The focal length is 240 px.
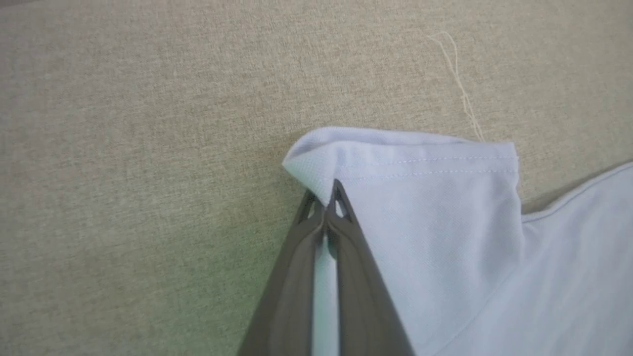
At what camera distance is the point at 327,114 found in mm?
122

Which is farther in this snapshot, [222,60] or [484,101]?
[484,101]

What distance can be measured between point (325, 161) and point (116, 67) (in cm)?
10.3

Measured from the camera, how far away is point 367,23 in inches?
5.27

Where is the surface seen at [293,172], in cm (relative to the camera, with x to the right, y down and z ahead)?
(-0.9, 0.2, 10.6)

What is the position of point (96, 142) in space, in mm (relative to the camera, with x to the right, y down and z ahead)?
(-93, -11, 101)

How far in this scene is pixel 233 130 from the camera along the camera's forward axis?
0.112m

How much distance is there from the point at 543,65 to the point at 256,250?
216mm

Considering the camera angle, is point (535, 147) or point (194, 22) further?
point (535, 147)

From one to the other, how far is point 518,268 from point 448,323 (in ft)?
0.171

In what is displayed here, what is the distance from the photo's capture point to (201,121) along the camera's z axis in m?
0.110

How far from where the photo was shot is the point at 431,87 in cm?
13.6

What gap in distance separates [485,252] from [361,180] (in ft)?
0.262

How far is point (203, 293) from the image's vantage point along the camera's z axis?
0.103m

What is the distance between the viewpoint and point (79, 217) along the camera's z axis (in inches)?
3.81

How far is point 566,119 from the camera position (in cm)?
15.7

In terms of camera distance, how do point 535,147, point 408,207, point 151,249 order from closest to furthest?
point 151,249 < point 408,207 < point 535,147
